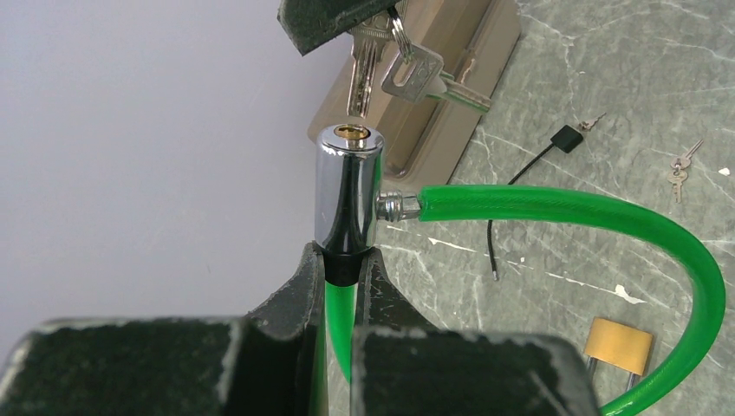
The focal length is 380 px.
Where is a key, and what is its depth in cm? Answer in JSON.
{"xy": [677, 177], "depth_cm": 44.9}
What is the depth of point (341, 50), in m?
0.803
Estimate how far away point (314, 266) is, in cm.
11.1
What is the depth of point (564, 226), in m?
0.515
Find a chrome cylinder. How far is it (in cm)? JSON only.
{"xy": [347, 142], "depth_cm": 11.6}
